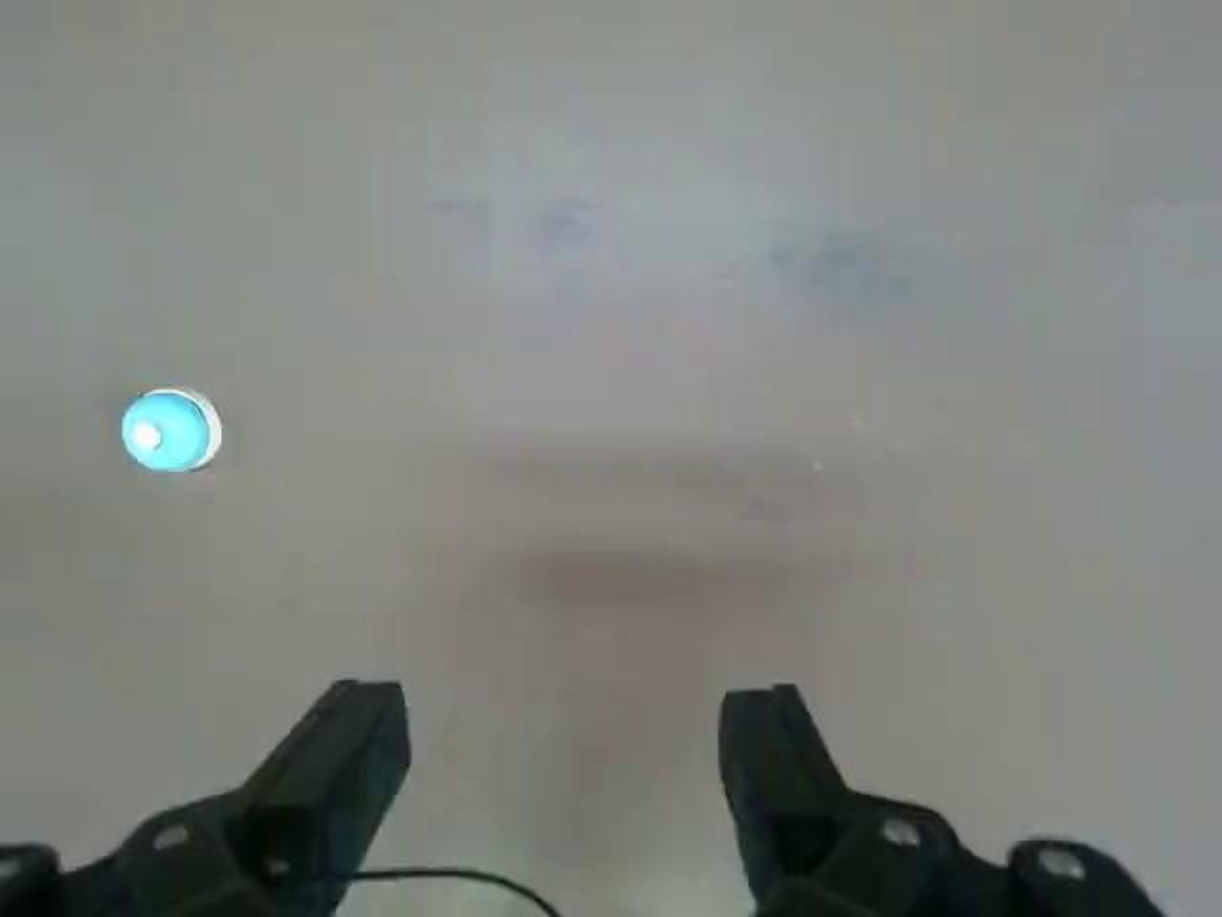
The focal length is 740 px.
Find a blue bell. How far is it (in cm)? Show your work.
Location: (172, 425)
Opposite edges: (171, 388), (171, 470)
Apparent span = 470 - 388 = 82 px
True span: about 6.1 cm
Depth = focal length * true span / apparent span = 740 * 6.1 / 82 = 55.0 cm
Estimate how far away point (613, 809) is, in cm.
63.0
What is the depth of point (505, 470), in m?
0.568
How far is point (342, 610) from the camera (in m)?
0.595
